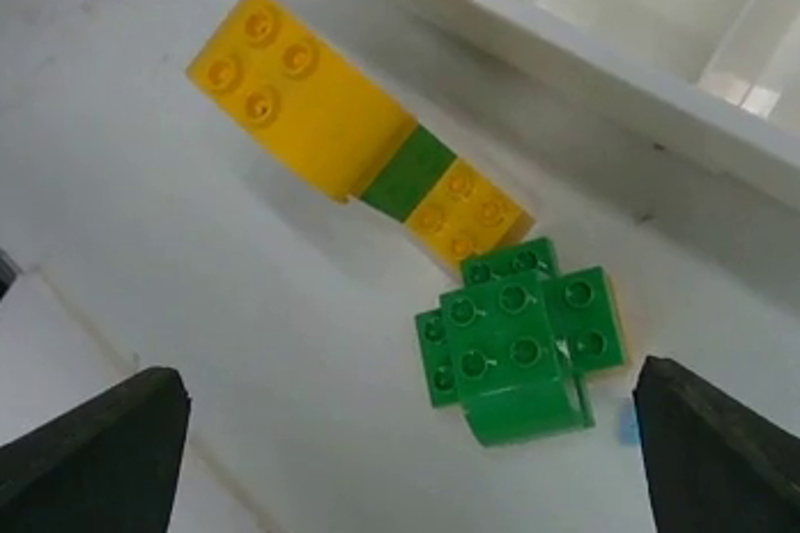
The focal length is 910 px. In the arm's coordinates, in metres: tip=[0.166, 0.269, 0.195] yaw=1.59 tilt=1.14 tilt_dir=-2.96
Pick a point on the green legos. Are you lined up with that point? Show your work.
Green legos: pixel (511, 341)
Going straight down, the gripper lands at: (581, 429)
Gap right in the image: about -0.014 m
Gap up in the image: about 0.024 m
Image right, in the arm's axes = (cos(yaw), sin(yaw)) = (cos(1.59), sin(1.59)) = (-0.019, 1.000)
Image up, in the arm's axes = (-sin(yaw), cos(yaw)) = (-1.000, -0.019)
Move = gap right * image right + gap up * image up = -0.014 * (-0.019, 1.000) + 0.024 * (-1.000, -0.019) = (-0.024, -0.014) m
Target = tip + move = (0.166, 0.269) + (-0.024, -0.014) = (0.142, 0.255) m
Length of the move = sqrt((-0.024)^2 + (-0.014)^2) = 0.028 m
Lined up (within 0.02 m)? 0.028 >= 0.02, so no
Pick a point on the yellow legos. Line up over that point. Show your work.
Yellow legos: pixel (281, 88)
Going straight down, the gripper lands at: (581, 429)
Gap right in the image: about -0.057 m
Gap up in the image: about 0.086 m
Image right, in the arm's axes = (cos(yaw), sin(yaw)) = (cos(1.59), sin(1.59)) = (-0.019, 1.000)
Image up, in the arm's axes = (-sin(yaw), cos(yaw)) = (-1.000, -0.019)
Move = gap right * image right + gap up * image up = -0.057 * (-0.019, 1.000) + 0.086 * (-1.000, -0.019) = (-0.085, -0.059) m
Target = tip + move = (0.166, 0.269) + (-0.085, -0.059) = (0.081, 0.210) m
Length of the move = sqrt((-0.085)^2 + (-0.059)^2) = 0.103 m
Already lined up (within 0.02 m)? 0.103 >= 0.02, so no
